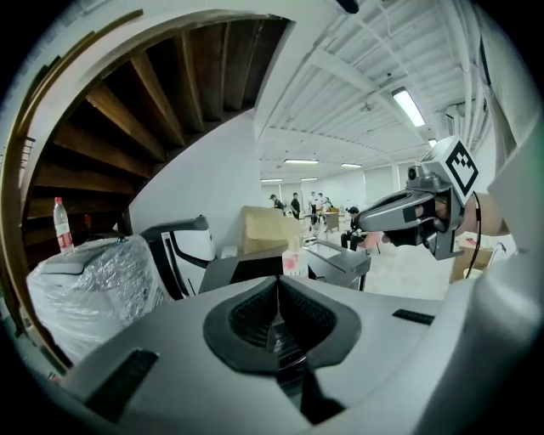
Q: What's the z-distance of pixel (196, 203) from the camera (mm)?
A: 1366 mm.
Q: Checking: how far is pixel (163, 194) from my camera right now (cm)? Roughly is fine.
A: 119 cm.
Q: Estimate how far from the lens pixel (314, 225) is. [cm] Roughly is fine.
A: 337 cm.
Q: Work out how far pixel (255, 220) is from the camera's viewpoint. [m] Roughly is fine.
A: 1.17 m.
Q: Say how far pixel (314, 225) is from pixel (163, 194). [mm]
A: 3263 mm.
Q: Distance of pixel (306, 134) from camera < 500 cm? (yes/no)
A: Yes.
